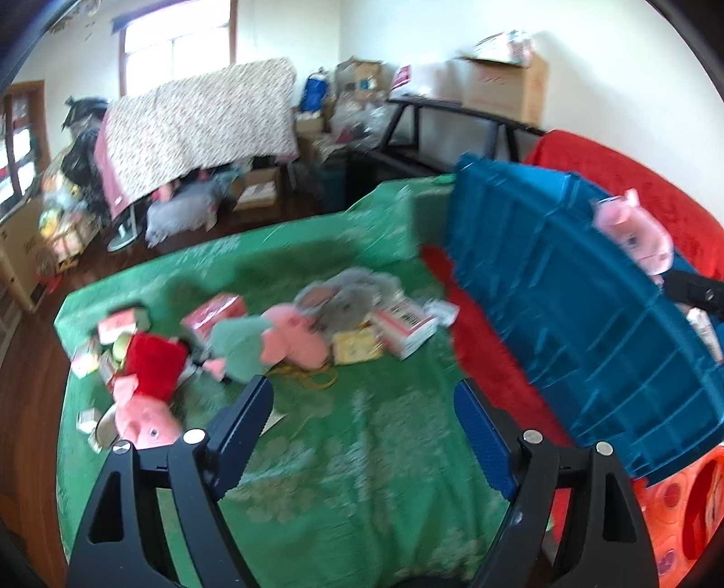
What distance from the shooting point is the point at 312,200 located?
195.1cm

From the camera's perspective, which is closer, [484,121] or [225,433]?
[225,433]

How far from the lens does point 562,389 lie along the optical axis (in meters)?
0.294

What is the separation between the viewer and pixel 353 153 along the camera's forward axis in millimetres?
1277

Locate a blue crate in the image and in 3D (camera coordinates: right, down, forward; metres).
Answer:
(583, 326), at (0.263, 0.025, 0.251)

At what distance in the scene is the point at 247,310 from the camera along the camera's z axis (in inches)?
21.34

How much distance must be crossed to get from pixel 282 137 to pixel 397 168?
1.123 meters

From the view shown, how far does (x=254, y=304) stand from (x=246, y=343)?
19.9cm

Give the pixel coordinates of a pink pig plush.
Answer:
(634, 235)

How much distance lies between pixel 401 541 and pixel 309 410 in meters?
0.229

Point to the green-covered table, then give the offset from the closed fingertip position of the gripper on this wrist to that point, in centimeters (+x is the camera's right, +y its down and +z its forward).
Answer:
(353, 461), offset (-1.0, 17.2, 19.8)

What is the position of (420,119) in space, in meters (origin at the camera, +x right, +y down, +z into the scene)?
(0.349, -1.110, 1.360)

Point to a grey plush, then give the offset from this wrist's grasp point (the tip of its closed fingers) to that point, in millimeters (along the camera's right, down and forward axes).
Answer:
[353, 289], offset (-12, -60, 313)

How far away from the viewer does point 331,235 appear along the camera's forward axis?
619 mm

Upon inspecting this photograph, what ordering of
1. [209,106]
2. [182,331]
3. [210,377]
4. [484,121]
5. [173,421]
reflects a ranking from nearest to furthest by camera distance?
[173,421]
[210,377]
[182,331]
[484,121]
[209,106]

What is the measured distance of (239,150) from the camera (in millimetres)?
1525

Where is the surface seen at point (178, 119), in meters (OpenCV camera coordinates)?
(-1.181, -1.198, 1.191)

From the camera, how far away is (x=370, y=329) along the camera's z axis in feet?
1.526

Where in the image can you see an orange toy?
(688,519)

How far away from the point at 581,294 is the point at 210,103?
81.29 inches

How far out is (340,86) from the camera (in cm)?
175.6

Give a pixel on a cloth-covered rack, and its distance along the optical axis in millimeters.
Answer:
(198,118), 1268 millimeters

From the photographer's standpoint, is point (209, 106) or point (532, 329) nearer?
point (532, 329)
